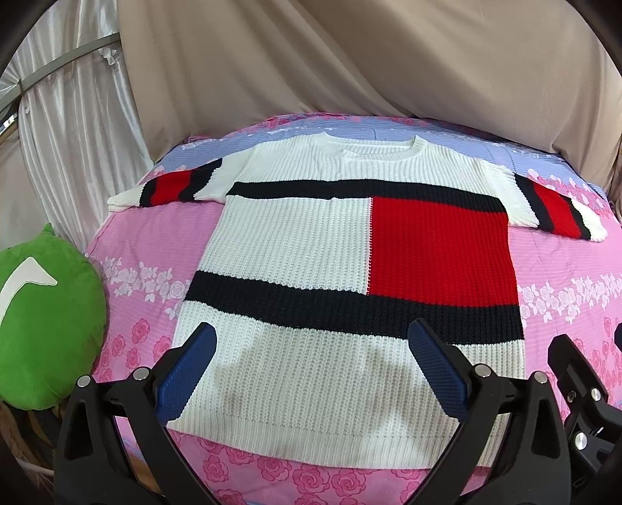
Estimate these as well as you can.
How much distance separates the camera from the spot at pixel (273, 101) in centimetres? 57.9 centimetres.
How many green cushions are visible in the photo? There is one green cushion visible.
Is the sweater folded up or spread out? Spread out flat
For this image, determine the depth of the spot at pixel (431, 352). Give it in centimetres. 8.4 centimetres.
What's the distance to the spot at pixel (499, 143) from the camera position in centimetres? 44.0 centimetres.
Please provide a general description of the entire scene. A white knit sweater with black bands and red sections lies on a pink and blue floral cloth, with a round green cushion to its left. Beige fabric is draped across the background, and shiny silvery fabric hangs at the upper left. Black gripper parts with blue pads extend into view from the bottom and right edges.
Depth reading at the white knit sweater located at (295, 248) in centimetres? 29.6 centimetres.
